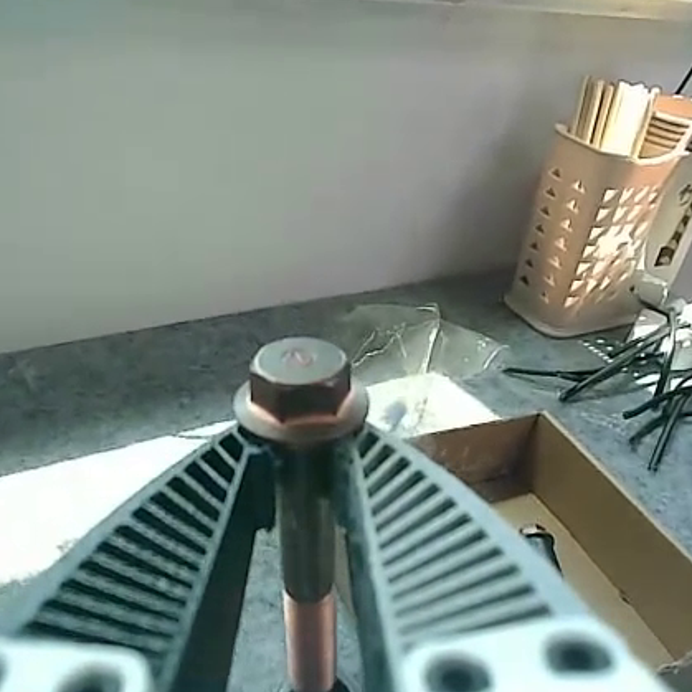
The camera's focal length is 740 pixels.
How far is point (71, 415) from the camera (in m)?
0.46
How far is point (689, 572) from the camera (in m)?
0.36
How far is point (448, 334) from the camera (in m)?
0.53
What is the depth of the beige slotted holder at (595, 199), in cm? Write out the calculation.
Physical span ≈ 15.5 cm
Opposite edges: (560, 336), (617, 153)
Apparent span = √((617 − 560)² + (336 − 153)²) = 192 px
Depth = focal length × physical span ÷ apparent span = 740 × 15.5 ÷ 192 = 59.7 cm
